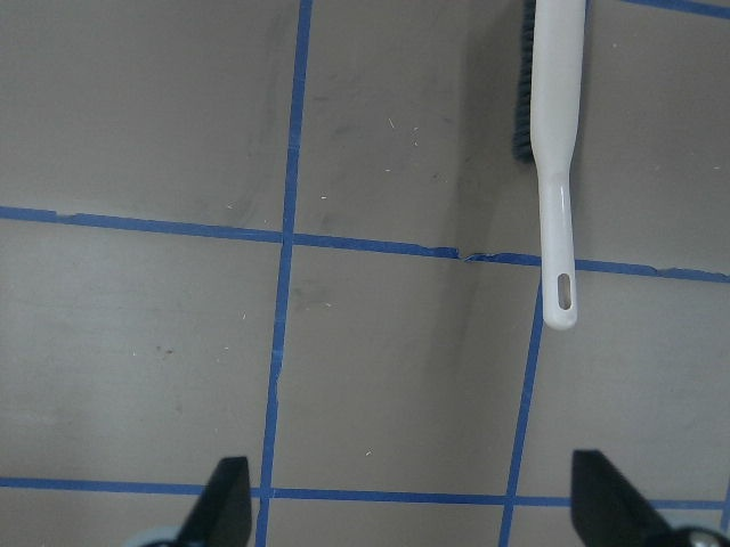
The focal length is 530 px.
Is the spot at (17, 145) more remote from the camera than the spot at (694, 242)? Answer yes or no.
no

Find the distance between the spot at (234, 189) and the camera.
44.6 centimetres

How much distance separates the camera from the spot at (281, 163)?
44.7 centimetres

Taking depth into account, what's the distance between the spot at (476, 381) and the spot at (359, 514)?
16.9 centimetres

